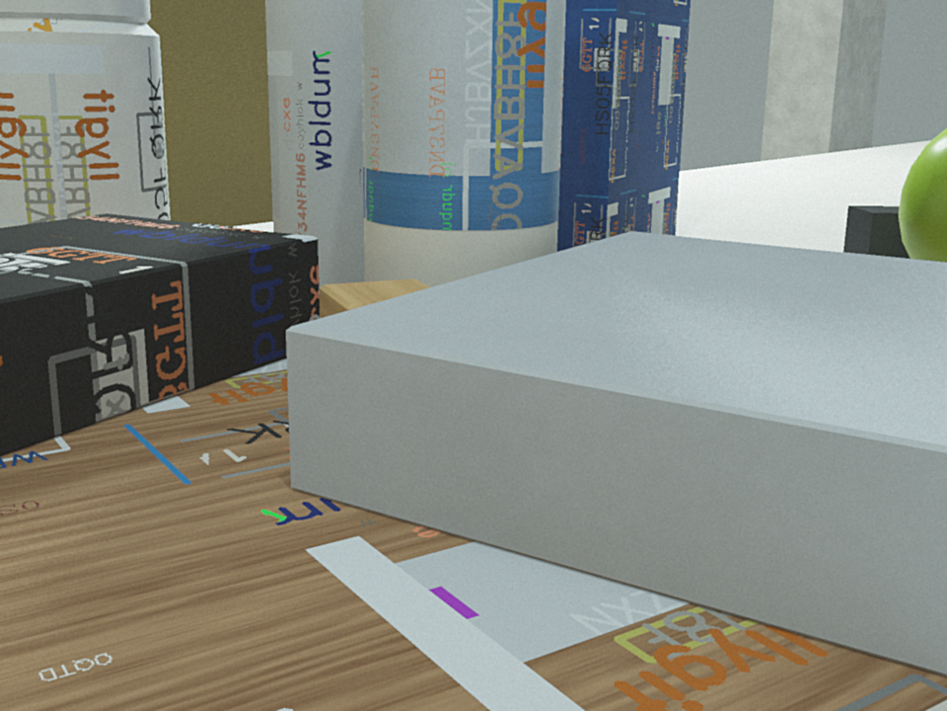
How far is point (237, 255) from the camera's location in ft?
0.958

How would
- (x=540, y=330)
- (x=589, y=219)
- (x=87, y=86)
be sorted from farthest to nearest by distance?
(x=589, y=219) → (x=87, y=86) → (x=540, y=330)

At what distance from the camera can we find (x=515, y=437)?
7.33 inches

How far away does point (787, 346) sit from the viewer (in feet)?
0.659

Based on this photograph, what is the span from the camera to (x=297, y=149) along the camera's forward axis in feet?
1.211

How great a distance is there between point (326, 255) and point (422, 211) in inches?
3.19

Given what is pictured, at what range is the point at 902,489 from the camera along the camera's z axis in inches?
5.98

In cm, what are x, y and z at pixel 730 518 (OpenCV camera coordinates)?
(4.0, 2.6, 16.7)

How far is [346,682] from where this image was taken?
151mm

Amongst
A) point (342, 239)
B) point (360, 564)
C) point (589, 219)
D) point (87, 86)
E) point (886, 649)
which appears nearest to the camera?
point (886, 649)

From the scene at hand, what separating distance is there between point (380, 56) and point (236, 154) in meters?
4.692

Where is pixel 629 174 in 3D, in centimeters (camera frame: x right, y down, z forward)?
(6.9, -8.0, 47.4)

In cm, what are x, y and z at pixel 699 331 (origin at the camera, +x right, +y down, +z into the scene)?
(4.5, -0.5, 21.1)

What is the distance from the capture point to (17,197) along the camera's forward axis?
422 millimetres

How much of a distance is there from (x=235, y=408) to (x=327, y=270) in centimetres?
11.2

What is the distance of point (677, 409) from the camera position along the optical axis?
0.552 ft

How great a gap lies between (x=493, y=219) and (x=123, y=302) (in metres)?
0.103

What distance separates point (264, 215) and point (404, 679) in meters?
5.107

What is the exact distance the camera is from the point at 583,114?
450 mm

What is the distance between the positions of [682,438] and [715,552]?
1.9 cm

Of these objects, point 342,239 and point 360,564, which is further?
point 342,239
